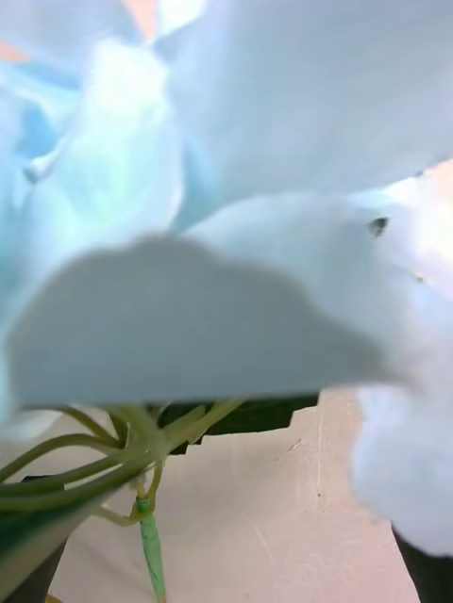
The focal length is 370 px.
Q: Depth to the spot at pixel (279,487), please. Give it in metres. Round it.
A: 0.14
Q: Is the spot at pixel (288,585) more distant from the camera than 0.09 metres?
A: yep
Q: What's the depth to the spot at pixel (184,543) (metres)? Round it.
A: 0.15
Q: The spot at pixel (94,548) to the spot at pixel (288,585), how far (metres)? Round it.
A: 0.08
Q: Next, the distance between the spot at pixel (256,432) and the spot at pixel (184,543). Give it in metres. Round it.
A: 0.06
Q: If I'm looking through this camera, how far away is the spot at pixel (256,432) (metres)? Round it.
A: 0.14
Q: How far are the spot at pixel (279,487) and the spot at pixel (324,528) from each other (metres)? Round it.
A: 0.03
Q: How far into the scene is the spot at pixel (324,528), counting from the camera (metres)? Round it.
A: 0.15
